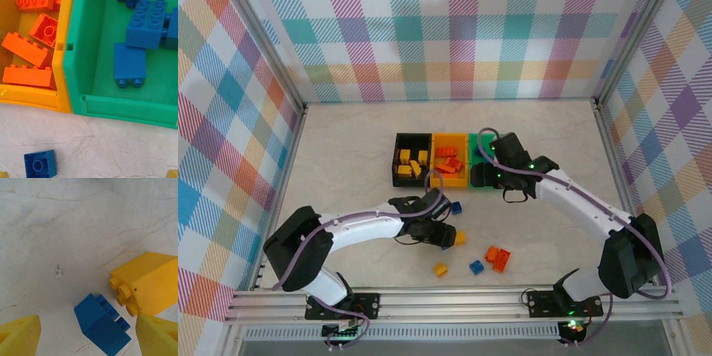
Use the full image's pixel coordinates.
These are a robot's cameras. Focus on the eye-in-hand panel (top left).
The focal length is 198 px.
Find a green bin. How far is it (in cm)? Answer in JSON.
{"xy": [141, 111], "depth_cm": 18.6}
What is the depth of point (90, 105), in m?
0.199
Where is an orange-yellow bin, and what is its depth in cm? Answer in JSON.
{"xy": [11, 93], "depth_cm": 22.5}
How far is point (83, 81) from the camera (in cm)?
20.0
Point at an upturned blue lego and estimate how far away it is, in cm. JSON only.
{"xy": [40, 164], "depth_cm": 24.0}
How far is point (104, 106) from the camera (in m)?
0.196
